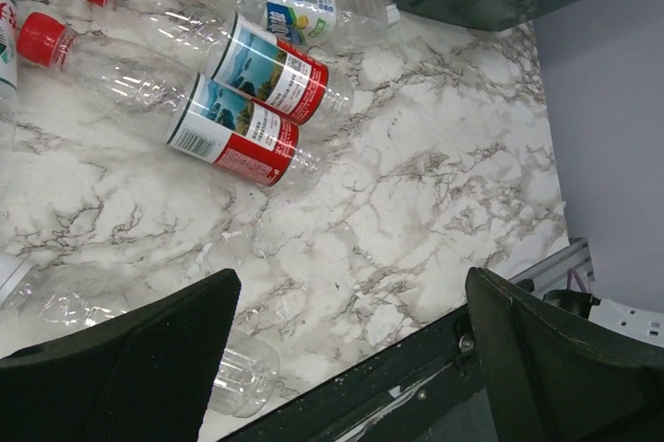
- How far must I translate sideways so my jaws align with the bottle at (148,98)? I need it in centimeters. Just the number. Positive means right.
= -17.7
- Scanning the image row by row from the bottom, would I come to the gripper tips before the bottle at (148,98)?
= yes
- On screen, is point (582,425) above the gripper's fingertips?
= no
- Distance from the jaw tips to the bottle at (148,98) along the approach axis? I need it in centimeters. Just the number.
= 21.4
